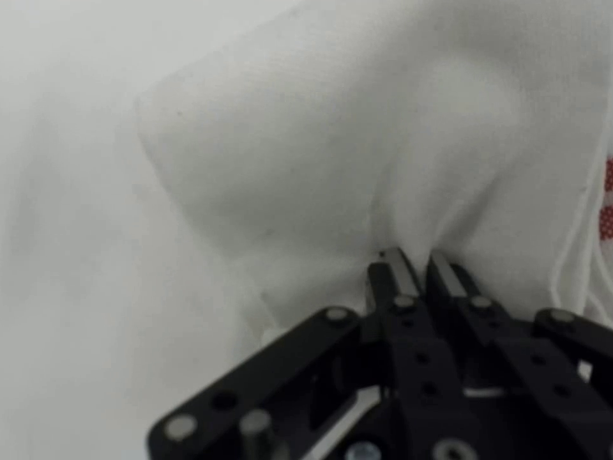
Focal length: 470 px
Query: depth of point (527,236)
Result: 14.9cm
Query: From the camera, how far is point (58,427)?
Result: 23.2cm
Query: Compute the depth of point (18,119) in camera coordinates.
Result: 21.2cm
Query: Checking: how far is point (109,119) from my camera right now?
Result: 20.1cm
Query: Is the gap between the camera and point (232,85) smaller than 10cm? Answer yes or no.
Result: No
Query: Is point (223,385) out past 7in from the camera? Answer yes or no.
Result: No
